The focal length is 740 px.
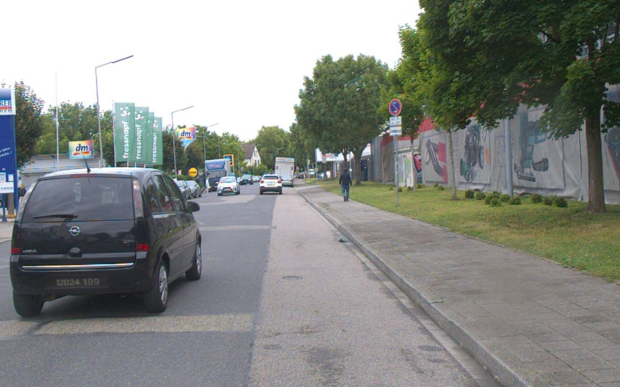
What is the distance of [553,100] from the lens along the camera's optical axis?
632 inches

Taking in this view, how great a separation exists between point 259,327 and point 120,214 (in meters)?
1.99

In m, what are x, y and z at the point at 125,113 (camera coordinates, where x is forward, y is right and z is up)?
(51.88, -12.99, 5.36)

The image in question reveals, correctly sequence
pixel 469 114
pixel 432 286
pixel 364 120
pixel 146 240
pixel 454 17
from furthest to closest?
pixel 364 120 > pixel 469 114 > pixel 454 17 > pixel 432 286 > pixel 146 240

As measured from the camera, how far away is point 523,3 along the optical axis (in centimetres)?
1476

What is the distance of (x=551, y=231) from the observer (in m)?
14.1

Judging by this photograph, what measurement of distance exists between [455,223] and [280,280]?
25.3 ft

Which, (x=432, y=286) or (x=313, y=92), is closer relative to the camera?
(x=432, y=286)

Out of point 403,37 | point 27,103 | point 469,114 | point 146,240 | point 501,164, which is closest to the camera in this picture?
point 146,240

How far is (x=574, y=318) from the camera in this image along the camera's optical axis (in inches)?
275

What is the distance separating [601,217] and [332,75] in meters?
44.5

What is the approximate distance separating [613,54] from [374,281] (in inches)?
253

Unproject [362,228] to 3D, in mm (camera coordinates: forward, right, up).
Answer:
(19303, 1365, -851)

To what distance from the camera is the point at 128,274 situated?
24.9ft

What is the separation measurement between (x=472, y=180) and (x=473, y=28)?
21.2 meters

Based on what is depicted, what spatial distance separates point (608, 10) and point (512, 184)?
13.9 meters

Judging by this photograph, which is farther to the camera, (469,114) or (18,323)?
(469,114)

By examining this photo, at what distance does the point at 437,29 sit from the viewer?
1647cm

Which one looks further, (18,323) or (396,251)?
(396,251)

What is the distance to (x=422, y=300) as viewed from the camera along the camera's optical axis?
29.8ft

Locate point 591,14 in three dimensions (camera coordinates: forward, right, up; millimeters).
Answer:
(13460, 5070, 3089)

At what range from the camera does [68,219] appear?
7.56 meters

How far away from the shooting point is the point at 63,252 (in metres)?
7.50
